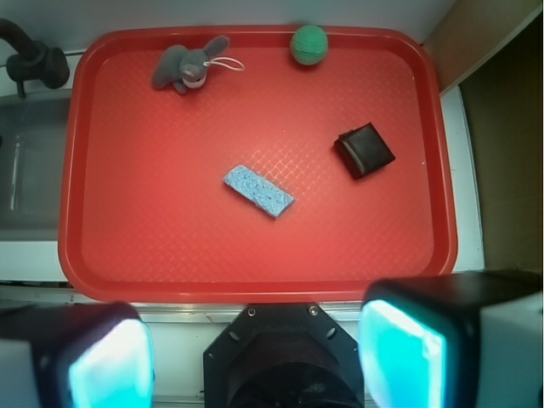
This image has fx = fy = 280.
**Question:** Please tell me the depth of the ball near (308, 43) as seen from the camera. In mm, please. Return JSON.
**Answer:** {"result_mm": 305}

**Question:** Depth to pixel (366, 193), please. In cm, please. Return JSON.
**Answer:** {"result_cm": 30.5}

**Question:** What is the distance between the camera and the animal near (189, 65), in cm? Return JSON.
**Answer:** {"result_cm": 28.4}

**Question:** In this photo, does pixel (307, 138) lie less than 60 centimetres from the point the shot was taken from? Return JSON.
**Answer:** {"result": true}

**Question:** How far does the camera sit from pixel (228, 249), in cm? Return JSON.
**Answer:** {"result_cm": 29.3}

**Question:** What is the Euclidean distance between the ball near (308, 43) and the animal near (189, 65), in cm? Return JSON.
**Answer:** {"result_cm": 13.3}

